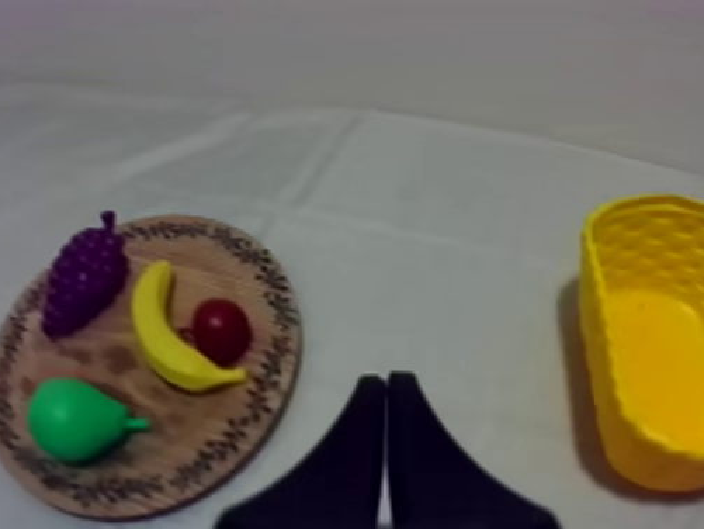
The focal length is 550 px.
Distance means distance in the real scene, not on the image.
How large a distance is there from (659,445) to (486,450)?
0.462ft

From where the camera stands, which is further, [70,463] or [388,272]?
[388,272]

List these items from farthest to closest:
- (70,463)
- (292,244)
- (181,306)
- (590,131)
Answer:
(590,131)
(292,244)
(181,306)
(70,463)

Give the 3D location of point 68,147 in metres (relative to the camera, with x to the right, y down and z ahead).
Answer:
(-0.396, -0.160, 0.672)

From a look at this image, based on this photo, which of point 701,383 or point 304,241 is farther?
point 304,241

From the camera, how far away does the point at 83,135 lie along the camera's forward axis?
0.686m

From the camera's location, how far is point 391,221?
1.756ft

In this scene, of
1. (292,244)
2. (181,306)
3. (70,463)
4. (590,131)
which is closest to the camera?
(70,463)

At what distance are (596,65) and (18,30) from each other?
0.908 metres

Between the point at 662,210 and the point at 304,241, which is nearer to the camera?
the point at 662,210

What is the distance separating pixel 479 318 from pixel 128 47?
638 mm

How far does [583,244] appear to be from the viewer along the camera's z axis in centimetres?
36.6

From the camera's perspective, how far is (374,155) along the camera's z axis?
0.606 meters

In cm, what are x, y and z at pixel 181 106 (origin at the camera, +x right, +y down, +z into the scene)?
(-23.8, -21.7, 70.9)

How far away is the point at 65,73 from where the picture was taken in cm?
79.1

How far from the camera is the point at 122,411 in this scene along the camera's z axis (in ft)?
1.279

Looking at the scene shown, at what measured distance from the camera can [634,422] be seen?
0.272m

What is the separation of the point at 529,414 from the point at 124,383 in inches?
13.05

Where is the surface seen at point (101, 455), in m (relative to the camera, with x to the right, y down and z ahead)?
(-0.201, 0.148, 0.382)

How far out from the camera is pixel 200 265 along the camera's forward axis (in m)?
0.505

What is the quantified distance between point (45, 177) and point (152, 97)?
7.70 inches

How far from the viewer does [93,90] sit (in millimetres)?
768
